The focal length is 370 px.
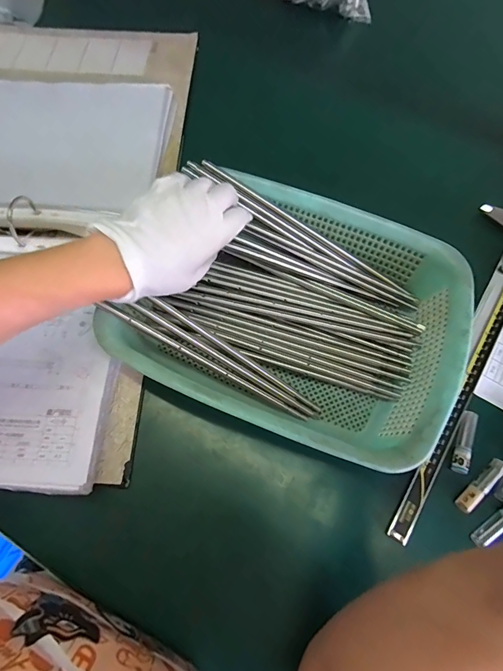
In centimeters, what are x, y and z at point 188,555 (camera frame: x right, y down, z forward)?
(-5.7, 19.7, 33.2)

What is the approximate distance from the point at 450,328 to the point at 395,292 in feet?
0.248

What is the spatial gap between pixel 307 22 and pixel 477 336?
543 mm

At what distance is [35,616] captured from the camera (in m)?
0.219

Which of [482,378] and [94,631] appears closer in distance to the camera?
[94,631]

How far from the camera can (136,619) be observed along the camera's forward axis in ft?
1.033

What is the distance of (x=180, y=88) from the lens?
1.660 feet

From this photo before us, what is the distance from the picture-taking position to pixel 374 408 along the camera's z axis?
1.163 feet

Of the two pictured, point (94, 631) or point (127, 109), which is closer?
point (94, 631)

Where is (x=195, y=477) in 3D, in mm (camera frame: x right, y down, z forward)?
(-52, 132, 346)

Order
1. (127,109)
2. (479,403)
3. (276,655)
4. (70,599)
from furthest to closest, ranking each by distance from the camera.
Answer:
(127,109) > (479,403) > (276,655) > (70,599)

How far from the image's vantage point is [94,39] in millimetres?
540

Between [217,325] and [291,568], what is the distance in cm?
22.7

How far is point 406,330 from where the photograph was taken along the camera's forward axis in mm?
358

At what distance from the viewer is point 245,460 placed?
0.344 m

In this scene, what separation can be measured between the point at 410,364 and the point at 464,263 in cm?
10.2

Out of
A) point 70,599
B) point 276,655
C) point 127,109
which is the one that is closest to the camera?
point 70,599

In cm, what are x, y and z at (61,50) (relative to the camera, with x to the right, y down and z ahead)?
(-27.3, -40.9, 53.1)

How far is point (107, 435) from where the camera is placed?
1.148ft

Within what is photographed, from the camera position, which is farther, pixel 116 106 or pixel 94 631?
pixel 116 106

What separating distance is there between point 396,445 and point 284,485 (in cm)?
10.9

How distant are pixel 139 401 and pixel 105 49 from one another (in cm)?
51.6

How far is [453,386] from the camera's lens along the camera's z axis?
292 millimetres
